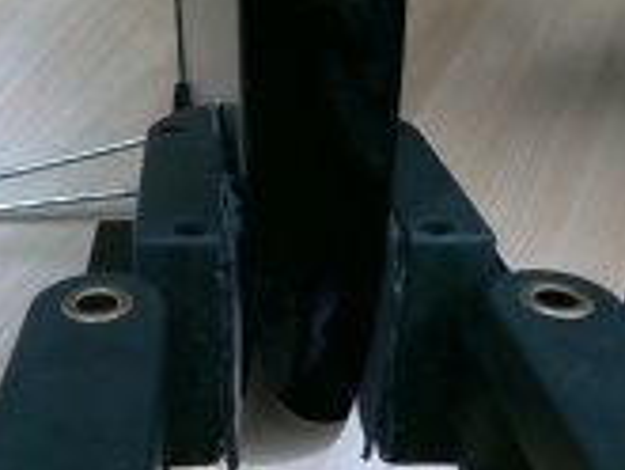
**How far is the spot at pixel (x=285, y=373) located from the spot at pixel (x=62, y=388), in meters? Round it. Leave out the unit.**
0.03

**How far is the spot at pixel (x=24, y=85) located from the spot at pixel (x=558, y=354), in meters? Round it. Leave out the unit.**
0.21

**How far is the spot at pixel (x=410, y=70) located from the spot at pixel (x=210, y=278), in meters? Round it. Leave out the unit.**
0.22

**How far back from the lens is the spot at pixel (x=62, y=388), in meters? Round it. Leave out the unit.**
0.06

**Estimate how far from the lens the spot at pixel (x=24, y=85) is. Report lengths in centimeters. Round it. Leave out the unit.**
24

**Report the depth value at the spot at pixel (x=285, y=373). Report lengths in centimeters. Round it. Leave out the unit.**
9

